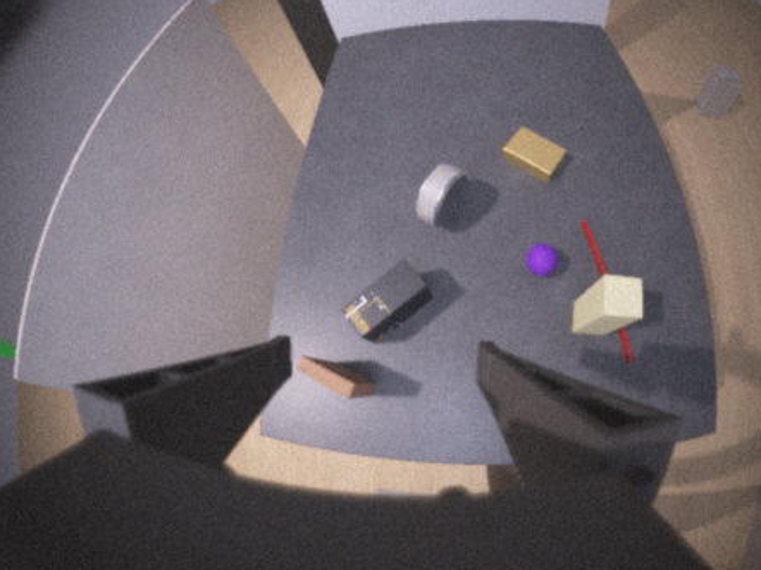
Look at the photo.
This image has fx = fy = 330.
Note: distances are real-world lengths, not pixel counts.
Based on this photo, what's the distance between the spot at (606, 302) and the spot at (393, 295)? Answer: 0.234 m
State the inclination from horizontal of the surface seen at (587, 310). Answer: 90°
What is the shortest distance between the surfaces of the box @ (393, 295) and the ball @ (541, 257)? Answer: 0.130 m
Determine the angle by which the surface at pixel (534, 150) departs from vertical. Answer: 90°
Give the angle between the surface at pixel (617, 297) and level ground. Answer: 0°
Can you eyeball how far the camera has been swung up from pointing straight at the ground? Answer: 23°
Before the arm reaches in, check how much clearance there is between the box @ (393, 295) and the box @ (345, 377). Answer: 0.048 m
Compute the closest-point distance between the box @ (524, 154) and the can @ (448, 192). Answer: 0.089 m
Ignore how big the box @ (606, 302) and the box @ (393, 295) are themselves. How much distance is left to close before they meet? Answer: 0.189 m
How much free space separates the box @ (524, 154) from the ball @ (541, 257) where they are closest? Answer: 0.113 m
